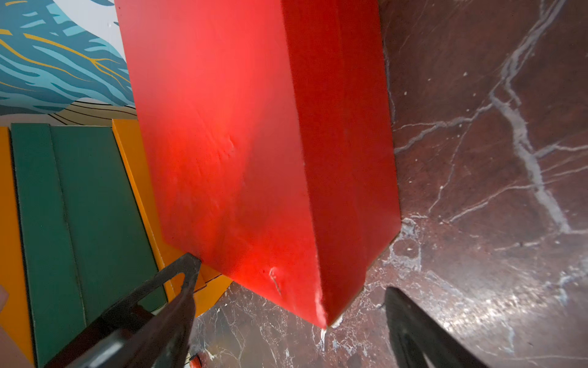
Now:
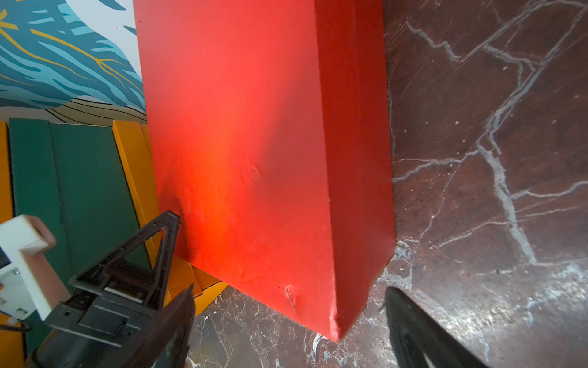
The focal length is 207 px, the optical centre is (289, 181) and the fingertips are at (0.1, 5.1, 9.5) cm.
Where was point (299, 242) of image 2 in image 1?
[279, 218]
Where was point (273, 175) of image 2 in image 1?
[248, 147]
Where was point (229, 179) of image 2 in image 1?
[208, 157]
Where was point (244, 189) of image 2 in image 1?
[222, 165]
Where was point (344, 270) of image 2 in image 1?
[329, 248]
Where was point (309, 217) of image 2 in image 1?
[287, 188]
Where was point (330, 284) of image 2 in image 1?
[313, 263]
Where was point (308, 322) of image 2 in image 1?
[294, 307]
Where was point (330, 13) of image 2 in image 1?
out of view
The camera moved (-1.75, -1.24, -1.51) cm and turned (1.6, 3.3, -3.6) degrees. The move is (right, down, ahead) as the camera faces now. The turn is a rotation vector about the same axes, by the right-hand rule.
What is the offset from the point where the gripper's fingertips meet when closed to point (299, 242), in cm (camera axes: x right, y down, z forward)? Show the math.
Match in image 1: (279, 218)
Lens distortion: small
Corrected for the turn = (279, 218) rotated by (-1.6, -3.3, 3.6) degrees = (264, 223)
Parallax in x = 264 − 299 = -35 px
Pixels from centre = 264 − 289 = -25 px
Depth = (focal length × move right − pixels from centre × move ahead) / parallax = (207 × (-1.75) − (-25) × (-1.51)) / (-35) = (-362.25 − 37.75) / (-35) = -400 / (-35) = 11.4 cm
Right of the camera ≈ 0.6 cm
Down from the camera ≈ 3.2 cm
From the fingertips = (right, down, depth) − fingertips = (0.6, 3.2, 11.4) − (0.1, 5.1, 9.5) = (0.5, -1.9, 1.9) cm
Between the fingers? no
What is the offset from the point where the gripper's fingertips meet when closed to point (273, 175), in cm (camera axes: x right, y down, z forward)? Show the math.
Match in image 1: (248, 147)
Lens distortion: small
Corrected for the turn = (248, 147) rotated by (-1.6, -3.3, 3.6) degrees = (238, 150)
Parallax in x = 238 − 273 = -35 px
Pixels from centre = 238 − 289 = -51 px
Depth = (focal length × move right − pixels from centre × move ahead) / parallax = (207 × (-1.75) − (-51) × (-1.51)) / (-35) = (-362.25 − 77.01) / (-35) = -439.26 / (-35) = 12.6 cm
Right of the camera = (x − centre x) × depth / focal length = (273 − 289) × 12.6 / 207 = -1.0 cm
Down from the camera = (y − centre y) × depth / focal length = (175 − 181) × 12.6 / 207 = -0.4 cm
From the fingertips = (right, down, depth) − fingertips = (-1.0, -0.4, 12.6) − (0.1, 5.1, 9.5) = (-1.1, -5.5, 3.1) cm
Between the fingers? no
